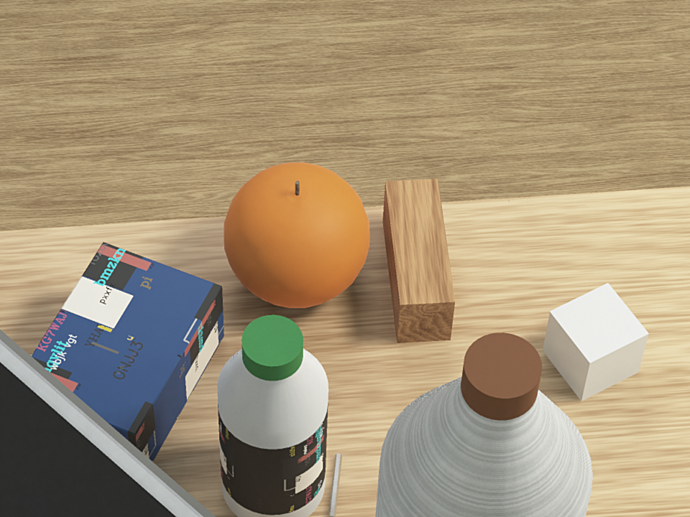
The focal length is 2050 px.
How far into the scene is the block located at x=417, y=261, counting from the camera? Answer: 1148 mm
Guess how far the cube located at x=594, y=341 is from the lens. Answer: 1118 mm
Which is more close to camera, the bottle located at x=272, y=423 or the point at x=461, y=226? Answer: the bottle located at x=272, y=423
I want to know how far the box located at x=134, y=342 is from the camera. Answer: 1095 mm
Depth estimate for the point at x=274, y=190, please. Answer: 1128 mm
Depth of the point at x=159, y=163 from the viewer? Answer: 2304 mm
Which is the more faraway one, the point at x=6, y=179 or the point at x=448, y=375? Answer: the point at x=6, y=179
